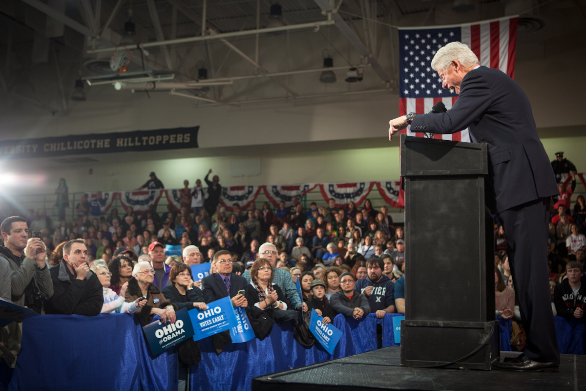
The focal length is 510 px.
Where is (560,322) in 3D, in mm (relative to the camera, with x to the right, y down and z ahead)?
(3257, 1547, 6242)

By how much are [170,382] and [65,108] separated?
16.0m

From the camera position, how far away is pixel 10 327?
4.65 metres

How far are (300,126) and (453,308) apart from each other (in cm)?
1436

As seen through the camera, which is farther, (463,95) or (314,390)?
(463,95)

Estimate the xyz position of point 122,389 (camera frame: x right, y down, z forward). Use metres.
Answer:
(-1.61, 1.84, 4.87)

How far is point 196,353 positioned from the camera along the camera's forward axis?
5.36 meters

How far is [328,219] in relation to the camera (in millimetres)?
12836

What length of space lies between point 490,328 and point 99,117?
18381mm

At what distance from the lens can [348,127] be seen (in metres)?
15.8

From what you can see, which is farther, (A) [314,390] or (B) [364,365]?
(B) [364,365]

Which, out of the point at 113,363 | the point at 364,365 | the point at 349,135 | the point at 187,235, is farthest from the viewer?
the point at 349,135

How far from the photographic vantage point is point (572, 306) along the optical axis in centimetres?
638

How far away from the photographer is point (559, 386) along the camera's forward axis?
190 centimetres

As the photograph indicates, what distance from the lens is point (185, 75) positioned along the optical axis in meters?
14.3

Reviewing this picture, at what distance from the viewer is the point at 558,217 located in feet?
35.1

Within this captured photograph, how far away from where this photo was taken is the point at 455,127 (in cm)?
230

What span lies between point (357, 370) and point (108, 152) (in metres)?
16.9

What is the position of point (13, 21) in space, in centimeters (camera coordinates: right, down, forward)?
(-860, -536, 1579)

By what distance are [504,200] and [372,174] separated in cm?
1493

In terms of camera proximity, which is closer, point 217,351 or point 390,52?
point 217,351

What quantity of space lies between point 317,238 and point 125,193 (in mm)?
7956

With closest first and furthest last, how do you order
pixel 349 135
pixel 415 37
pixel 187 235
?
pixel 415 37
pixel 187 235
pixel 349 135
